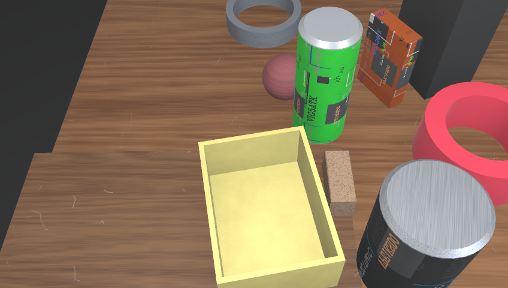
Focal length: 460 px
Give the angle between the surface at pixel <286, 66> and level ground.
roughly 20°
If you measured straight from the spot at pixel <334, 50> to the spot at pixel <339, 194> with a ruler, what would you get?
roughly 4.9 in
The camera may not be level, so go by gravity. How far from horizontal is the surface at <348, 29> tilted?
roughly 0°
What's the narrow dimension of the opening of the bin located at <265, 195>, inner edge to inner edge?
roughly 3.4 in
